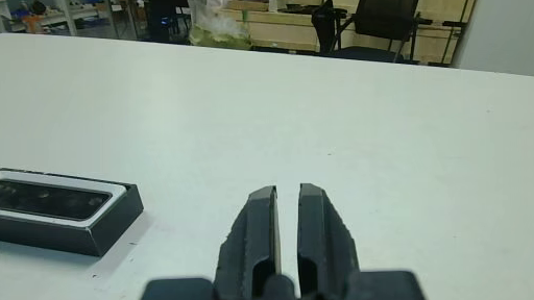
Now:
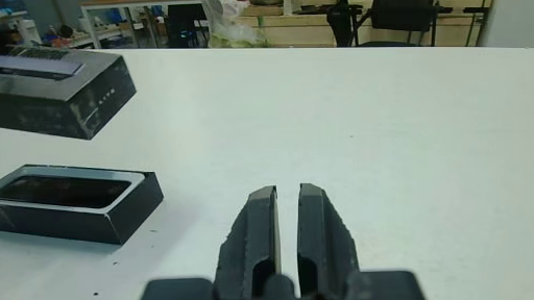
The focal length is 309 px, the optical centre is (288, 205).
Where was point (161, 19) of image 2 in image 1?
[141, 2]
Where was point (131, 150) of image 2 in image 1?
[110, 154]
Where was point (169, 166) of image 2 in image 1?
[147, 173]
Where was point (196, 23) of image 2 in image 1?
[178, 10]
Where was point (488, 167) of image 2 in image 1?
[450, 193]
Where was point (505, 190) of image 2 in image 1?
[463, 217]
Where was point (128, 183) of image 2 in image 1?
[109, 195]
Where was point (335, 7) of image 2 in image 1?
[320, 9]
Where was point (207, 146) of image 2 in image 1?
[188, 155]
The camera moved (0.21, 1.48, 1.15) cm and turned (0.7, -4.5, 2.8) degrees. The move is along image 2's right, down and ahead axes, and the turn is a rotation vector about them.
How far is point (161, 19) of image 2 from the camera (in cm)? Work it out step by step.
In image 1: (141, 2)
Lens distortion: small
Corrected for the turn = (141, 2) rotated by (-0.7, 4.5, -2.8) degrees = (162, 21)
Parallax in y = 21 - 19 = 2 px, too small to triangulate
Depth ≈ 379.6 cm
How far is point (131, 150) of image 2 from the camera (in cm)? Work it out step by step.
In image 1: (110, 154)
Lens distortion: small
Corrected for the turn = (110, 154) rotated by (-0.7, 4.5, -2.8) degrees = (139, 168)
Parallax in y = 168 - 150 = 18 px
Pixels from centre = 168 - 205 = -37 px
Depth = (focal length * move down - pixels from centre * move ahead) / parallax = (309 * 1.48 - (-37) * 1.15) / 18 = (457.32 - (-42.55)) / 18 = 499.87 / 18 = 27.8 cm
